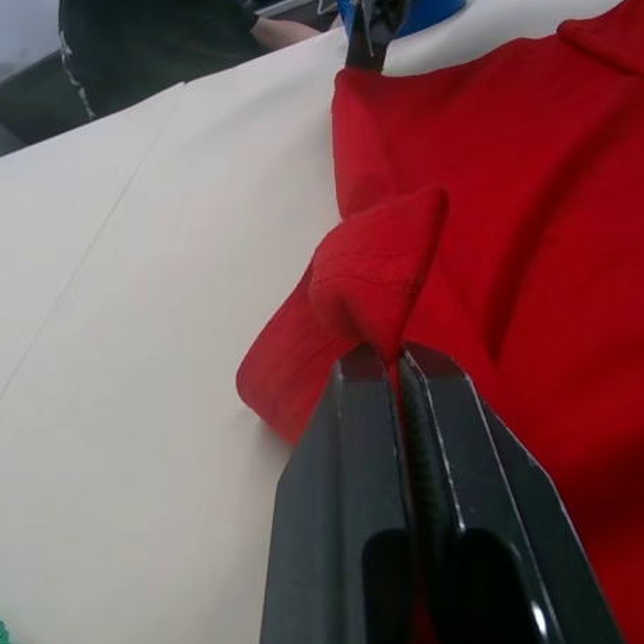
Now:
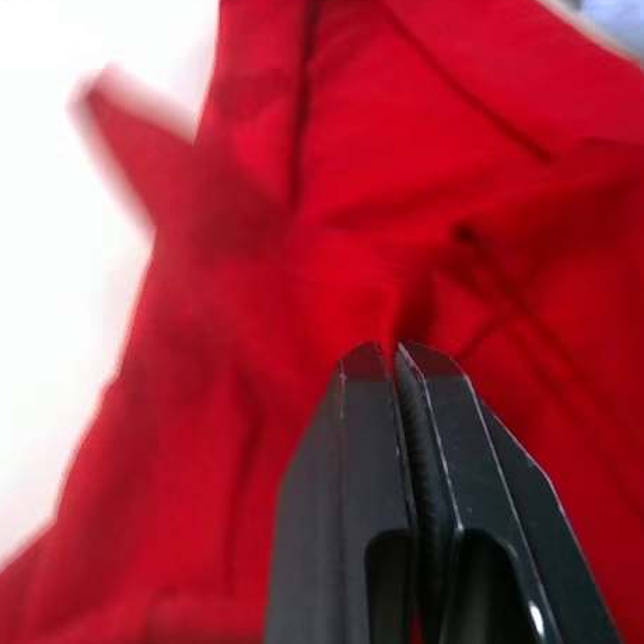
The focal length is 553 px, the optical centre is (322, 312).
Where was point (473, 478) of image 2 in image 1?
on the gripper
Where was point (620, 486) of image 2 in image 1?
out of view
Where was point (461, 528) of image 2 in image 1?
on the gripper
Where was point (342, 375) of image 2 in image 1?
on the gripper
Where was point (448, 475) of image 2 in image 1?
on the gripper
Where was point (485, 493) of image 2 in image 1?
on the gripper
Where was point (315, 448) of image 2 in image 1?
on the gripper
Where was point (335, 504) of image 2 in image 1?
on the gripper
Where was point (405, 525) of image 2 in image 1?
on the gripper
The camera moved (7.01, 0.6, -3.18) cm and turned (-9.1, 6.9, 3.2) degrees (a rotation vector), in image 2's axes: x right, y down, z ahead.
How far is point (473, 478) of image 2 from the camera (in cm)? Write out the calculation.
In image 1: it moves with the camera, so can't triangulate
Depth ≈ 6.2 cm
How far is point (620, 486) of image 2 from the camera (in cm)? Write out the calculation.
In image 1: out of view, so can't triangulate
Depth ≈ 10.4 cm
